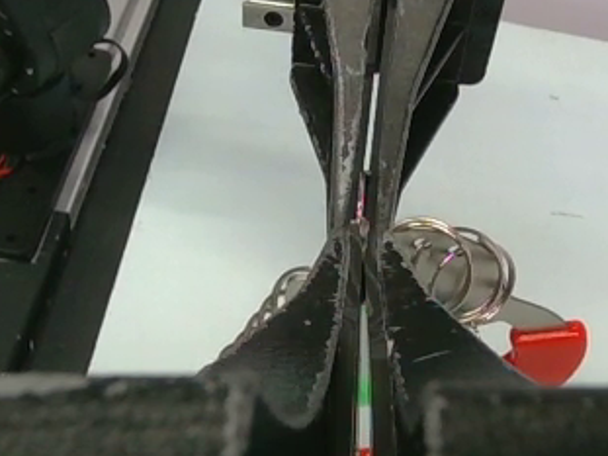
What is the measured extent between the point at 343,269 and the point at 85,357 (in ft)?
1.213

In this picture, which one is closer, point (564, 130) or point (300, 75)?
point (300, 75)

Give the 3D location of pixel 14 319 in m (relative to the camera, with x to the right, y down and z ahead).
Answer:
(-0.165, 0.052, 0.461)

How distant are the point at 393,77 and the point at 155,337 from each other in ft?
1.053

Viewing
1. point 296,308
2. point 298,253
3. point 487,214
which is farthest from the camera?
point 487,214

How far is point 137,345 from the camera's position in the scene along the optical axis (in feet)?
1.526

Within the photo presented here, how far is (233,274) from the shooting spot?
50.4cm

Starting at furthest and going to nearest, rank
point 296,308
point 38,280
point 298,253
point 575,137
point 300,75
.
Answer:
point 575,137
point 298,253
point 38,280
point 300,75
point 296,308

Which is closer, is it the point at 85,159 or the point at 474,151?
the point at 85,159

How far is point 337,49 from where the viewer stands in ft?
0.603

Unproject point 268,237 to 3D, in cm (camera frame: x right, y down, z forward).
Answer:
(-2.3, 0.6, 52.5)

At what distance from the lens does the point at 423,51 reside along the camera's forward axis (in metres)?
0.184

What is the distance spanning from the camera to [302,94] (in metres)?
0.227

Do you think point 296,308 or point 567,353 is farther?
point 567,353

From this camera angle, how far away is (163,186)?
54.0 cm

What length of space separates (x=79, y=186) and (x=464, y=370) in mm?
476

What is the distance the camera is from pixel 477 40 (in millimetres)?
209

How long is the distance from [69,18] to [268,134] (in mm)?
177

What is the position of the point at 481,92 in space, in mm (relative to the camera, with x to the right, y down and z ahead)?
(155, -118, 650)

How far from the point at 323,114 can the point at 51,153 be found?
358 millimetres

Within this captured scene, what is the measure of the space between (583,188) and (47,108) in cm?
40.2

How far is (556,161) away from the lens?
24.06 inches

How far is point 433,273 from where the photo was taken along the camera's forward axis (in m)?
0.179
